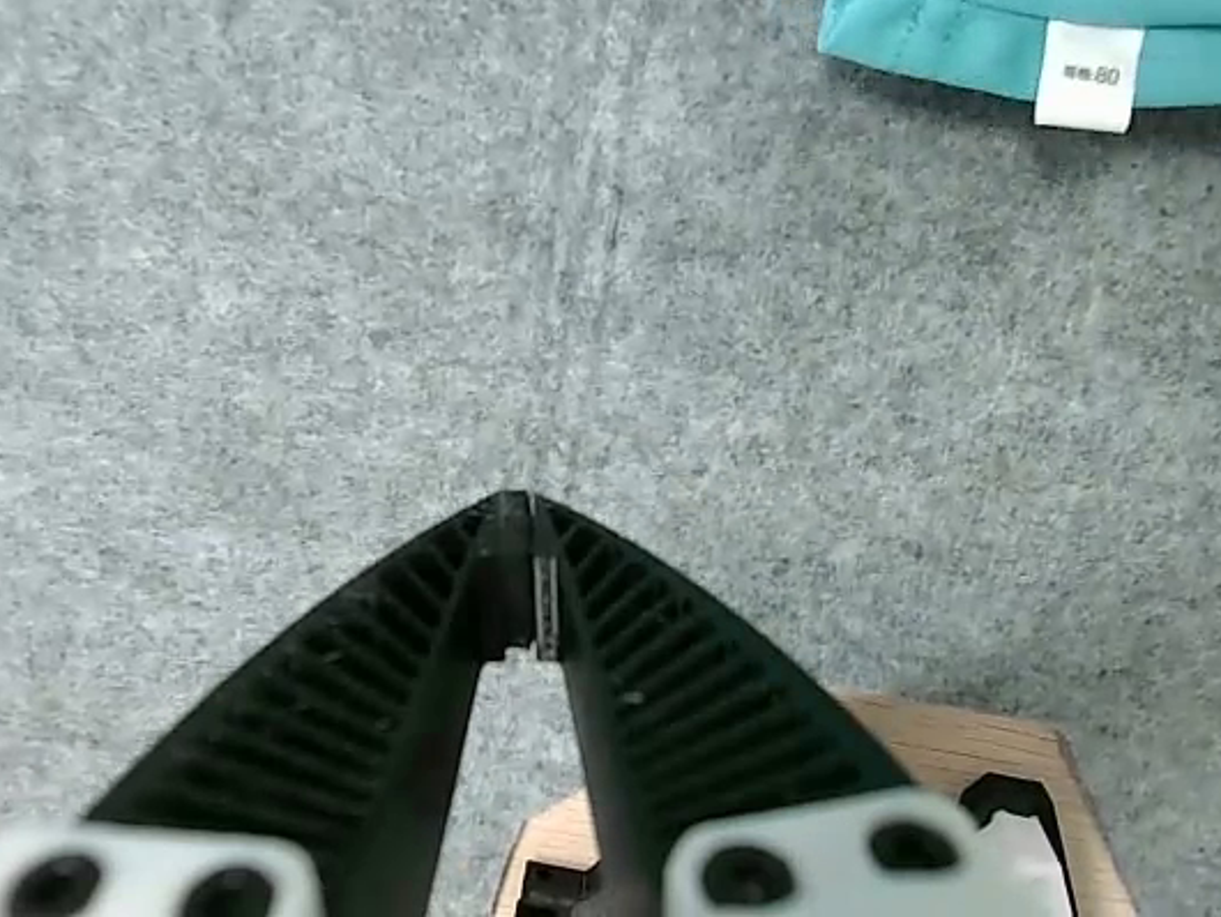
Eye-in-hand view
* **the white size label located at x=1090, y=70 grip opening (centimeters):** 1.5
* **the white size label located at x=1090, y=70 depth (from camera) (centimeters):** 17.3
